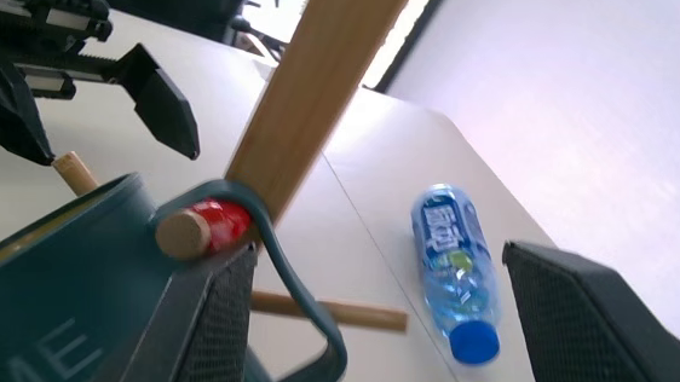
Prompt: Edge to edge, how wide is the blue bottle?
(1) 13.3 centimetres
(2) 27.6 centimetres
(3) 3.1 centimetres
(4) 6.4 centimetres
Response: (4)

